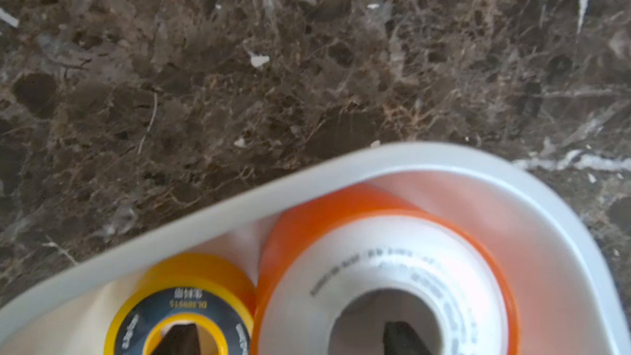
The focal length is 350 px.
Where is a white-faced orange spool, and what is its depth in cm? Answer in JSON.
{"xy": [366, 263], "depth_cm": 8.8}
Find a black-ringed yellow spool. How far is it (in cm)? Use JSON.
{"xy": [194, 288], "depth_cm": 11.9}
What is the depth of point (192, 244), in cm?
7.4
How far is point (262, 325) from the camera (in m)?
0.087
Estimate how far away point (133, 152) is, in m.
0.136
